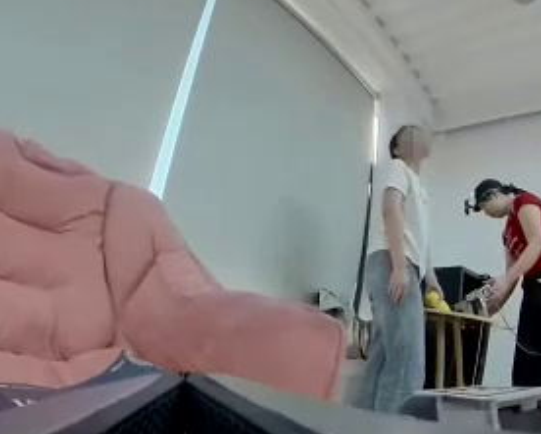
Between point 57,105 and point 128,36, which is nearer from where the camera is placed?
point 57,105

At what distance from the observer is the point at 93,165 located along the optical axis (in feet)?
2.852

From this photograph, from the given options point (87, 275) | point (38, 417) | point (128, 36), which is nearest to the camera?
point (38, 417)

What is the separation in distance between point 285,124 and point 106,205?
120.8 cm

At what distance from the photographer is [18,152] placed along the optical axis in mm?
455

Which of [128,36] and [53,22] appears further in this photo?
[128,36]

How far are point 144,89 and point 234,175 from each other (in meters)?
0.539

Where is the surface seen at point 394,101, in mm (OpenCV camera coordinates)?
(1106, -986, 2539)

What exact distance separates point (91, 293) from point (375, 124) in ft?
8.476

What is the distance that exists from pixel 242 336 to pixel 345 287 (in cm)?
176.6

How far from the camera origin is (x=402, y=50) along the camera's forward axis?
8.102 ft

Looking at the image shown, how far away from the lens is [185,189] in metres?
1.133

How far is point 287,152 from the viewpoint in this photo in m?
1.626

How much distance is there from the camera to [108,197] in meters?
0.652

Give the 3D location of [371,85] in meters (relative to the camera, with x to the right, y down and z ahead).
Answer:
(0.897, -1.108, 2.499)

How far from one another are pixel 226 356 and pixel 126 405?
0.938ft

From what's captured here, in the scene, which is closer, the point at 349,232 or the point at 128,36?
the point at 128,36

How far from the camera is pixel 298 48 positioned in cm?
185.1

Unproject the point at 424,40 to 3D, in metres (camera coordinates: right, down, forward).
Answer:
(1.360, -1.453, 2.313)

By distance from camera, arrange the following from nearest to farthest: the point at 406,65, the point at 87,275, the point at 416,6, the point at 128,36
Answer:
1. the point at 87,275
2. the point at 128,36
3. the point at 416,6
4. the point at 406,65

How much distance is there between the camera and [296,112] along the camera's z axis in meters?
1.732

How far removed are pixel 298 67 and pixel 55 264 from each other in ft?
5.918

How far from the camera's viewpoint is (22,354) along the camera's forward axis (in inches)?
11.69
